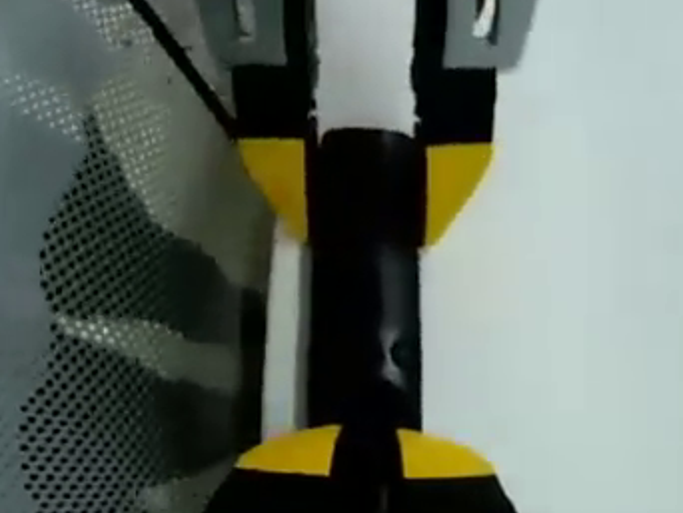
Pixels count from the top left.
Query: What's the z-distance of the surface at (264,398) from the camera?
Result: 0.143m
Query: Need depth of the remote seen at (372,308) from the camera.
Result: 0.134m
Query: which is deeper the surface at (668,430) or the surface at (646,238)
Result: The surface at (646,238)
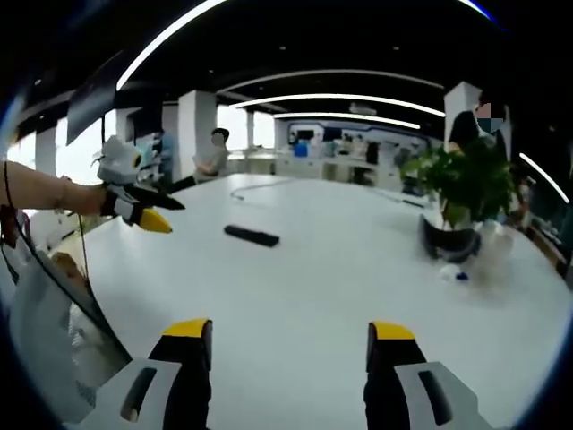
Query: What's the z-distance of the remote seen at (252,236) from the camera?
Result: 0.438m
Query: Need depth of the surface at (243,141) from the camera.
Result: 5.072m
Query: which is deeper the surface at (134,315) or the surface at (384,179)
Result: The surface at (384,179)
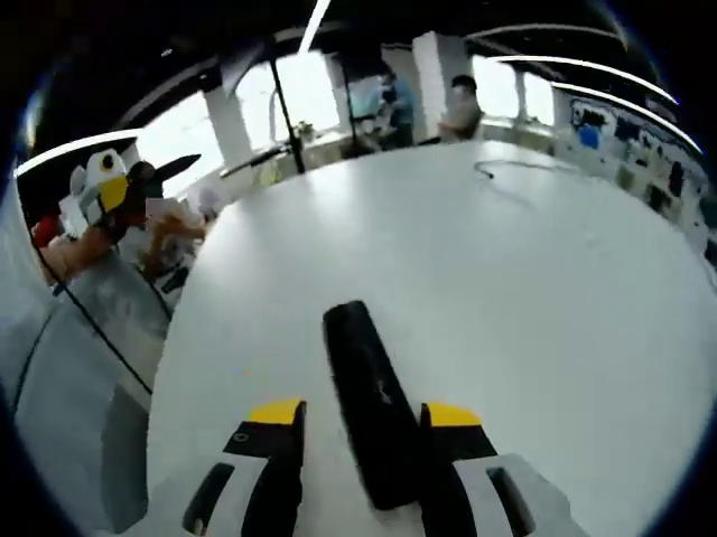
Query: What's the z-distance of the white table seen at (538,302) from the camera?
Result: 0.162m
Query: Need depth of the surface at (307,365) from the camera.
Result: 0.170m
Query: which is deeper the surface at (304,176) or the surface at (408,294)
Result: The surface at (304,176)
